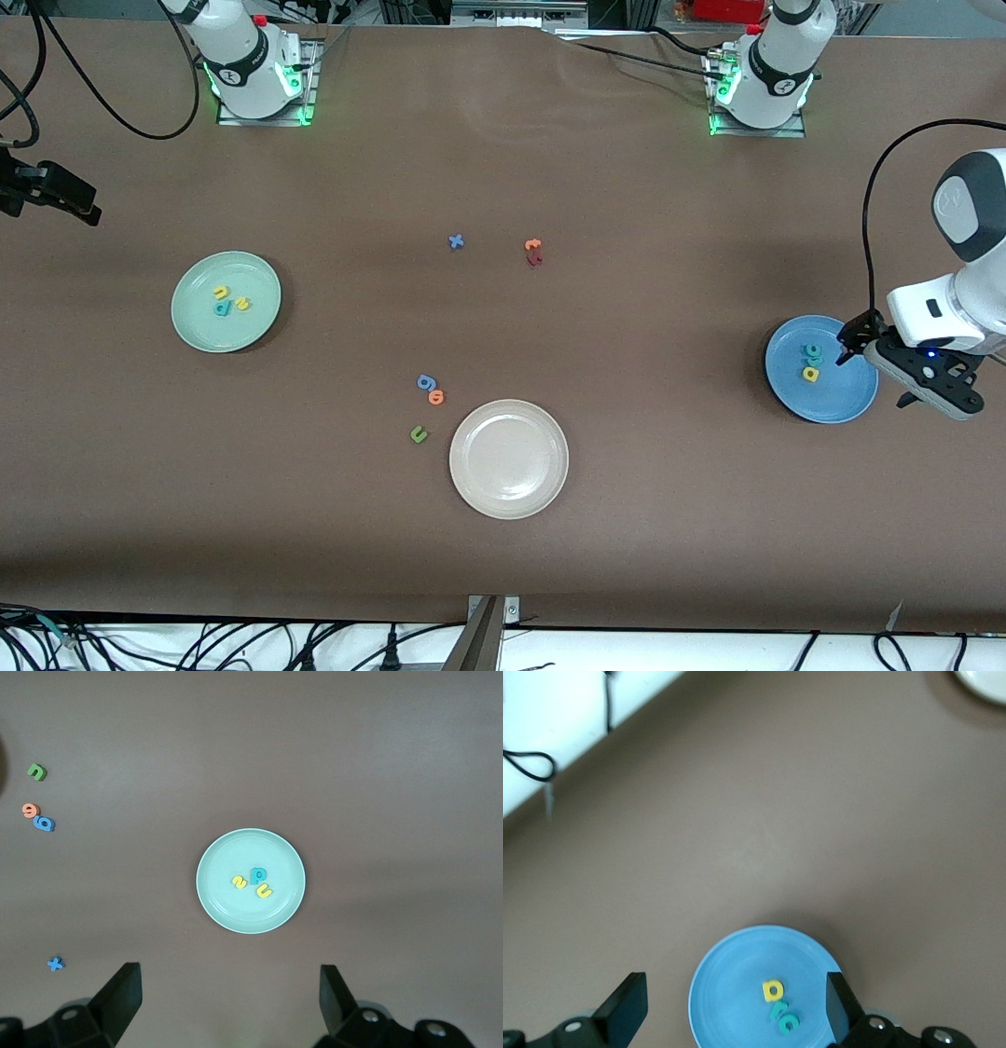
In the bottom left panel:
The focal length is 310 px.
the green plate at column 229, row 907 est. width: 20 cm.
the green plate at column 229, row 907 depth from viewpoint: 58 cm.
